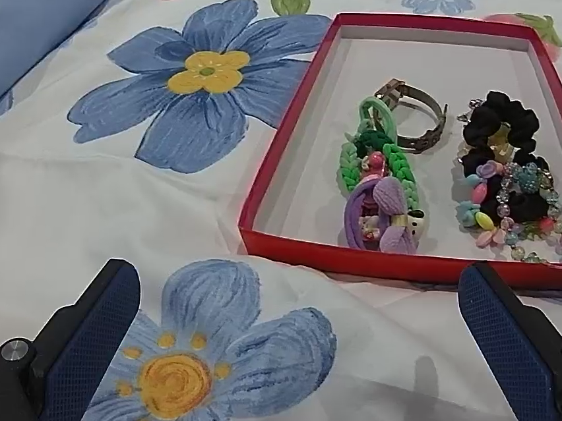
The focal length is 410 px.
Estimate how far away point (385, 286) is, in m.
0.20
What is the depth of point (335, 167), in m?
0.28
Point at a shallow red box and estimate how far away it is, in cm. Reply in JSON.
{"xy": [455, 58], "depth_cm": 36.8}
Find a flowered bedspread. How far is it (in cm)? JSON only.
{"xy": [279, 419], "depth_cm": 12.5}
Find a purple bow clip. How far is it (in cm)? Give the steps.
Position in the image: (396, 219)
Endpoints: (344, 210), (422, 217)
Span in the image = √((422 − 344)² + (217 − 210)²) = 78 px
True span ≈ 4.4 cm
Distance from the camera = focal length × true span / span in the image = 410 × 4.4 / 78 = 23.1 cm
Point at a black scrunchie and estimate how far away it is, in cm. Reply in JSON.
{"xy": [495, 109], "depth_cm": 23.9}
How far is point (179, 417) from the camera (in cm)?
14.0
